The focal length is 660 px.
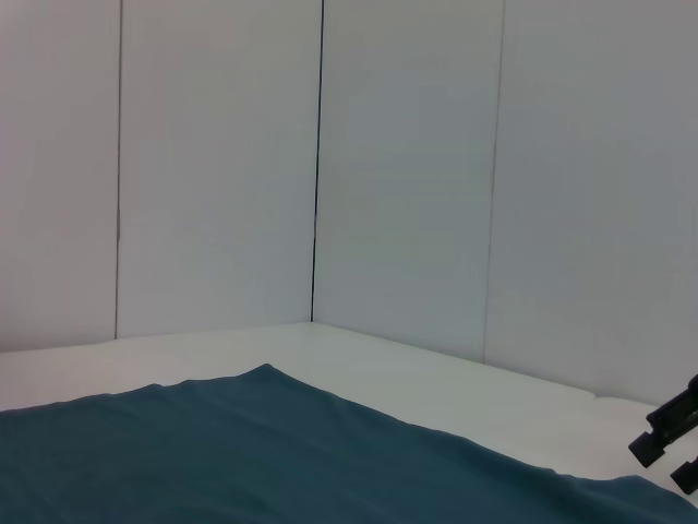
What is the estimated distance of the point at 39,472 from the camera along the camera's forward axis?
519 millimetres

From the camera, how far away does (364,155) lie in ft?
3.871

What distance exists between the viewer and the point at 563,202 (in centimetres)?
91.4

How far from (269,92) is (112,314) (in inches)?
18.43

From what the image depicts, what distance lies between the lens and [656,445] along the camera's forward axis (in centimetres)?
55.5

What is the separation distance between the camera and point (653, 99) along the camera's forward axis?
0.827 m

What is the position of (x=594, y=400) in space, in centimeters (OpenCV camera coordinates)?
(31.6, 16.7, 83.7)

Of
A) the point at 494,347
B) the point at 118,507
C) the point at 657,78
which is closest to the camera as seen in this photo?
the point at 118,507

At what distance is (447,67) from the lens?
1.052m

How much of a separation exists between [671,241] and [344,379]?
435 mm

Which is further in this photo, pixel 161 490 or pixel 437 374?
pixel 437 374

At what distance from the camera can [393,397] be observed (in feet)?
2.584

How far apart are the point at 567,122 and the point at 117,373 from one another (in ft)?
2.211

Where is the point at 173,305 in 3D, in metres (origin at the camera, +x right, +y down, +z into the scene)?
(-0.273, 0.063, 1.083)

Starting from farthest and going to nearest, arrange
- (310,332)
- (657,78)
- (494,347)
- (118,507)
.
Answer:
(310,332) > (494,347) > (657,78) > (118,507)

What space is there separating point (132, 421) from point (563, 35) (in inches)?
28.99

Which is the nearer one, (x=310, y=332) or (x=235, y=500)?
(x=235, y=500)

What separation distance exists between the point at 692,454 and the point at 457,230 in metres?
0.484

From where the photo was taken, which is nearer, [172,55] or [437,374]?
[437,374]

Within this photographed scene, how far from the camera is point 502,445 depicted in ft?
2.111

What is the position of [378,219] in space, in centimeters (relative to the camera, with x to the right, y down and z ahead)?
(6.5, -8.1, 115.9)

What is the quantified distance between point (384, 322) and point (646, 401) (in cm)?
44.8

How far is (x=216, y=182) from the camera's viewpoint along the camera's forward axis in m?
1.117
